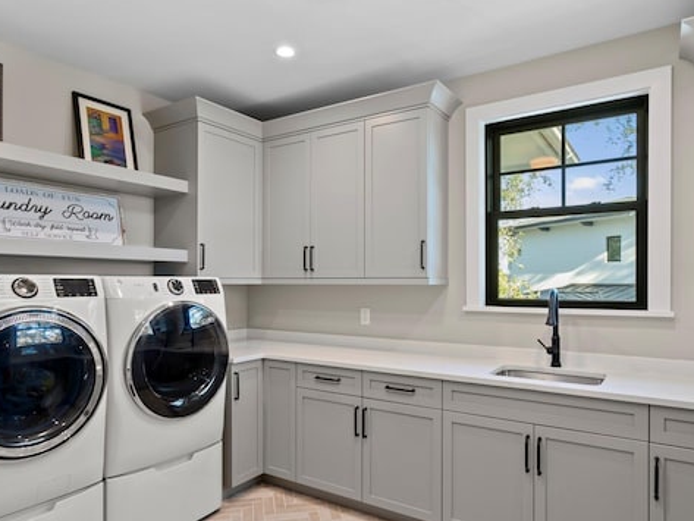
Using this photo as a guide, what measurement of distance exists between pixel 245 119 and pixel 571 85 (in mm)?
2083

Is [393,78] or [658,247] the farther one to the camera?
[393,78]

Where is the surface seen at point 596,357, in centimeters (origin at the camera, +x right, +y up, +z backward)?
(132, -51, -269)

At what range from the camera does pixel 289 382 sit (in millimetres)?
3098

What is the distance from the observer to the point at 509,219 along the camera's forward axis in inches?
122

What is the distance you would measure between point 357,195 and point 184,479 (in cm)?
190

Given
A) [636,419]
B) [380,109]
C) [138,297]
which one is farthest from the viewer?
[380,109]

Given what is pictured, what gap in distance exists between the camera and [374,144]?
3.20 meters

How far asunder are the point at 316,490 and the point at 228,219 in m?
1.81

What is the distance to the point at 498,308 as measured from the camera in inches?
118

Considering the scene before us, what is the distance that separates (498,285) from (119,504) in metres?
2.34

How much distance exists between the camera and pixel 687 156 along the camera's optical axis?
2.50 metres

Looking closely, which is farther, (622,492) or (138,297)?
(138,297)

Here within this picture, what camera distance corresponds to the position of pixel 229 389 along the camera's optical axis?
3.02 meters

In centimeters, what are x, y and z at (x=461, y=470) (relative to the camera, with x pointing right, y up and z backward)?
(56, -103, -249)

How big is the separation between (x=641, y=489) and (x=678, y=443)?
0.24 metres

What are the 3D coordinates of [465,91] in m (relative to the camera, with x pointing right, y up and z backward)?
(0.74, 1.04, -3.19)

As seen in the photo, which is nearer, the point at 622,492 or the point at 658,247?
the point at 622,492

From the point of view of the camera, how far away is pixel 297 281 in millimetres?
3527

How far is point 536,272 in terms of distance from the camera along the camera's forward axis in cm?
303

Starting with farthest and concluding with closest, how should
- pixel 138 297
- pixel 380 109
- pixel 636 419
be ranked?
pixel 380 109
pixel 138 297
pixel 636 419

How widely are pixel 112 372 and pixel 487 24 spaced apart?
8.11ft

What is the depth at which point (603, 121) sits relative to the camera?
284cm
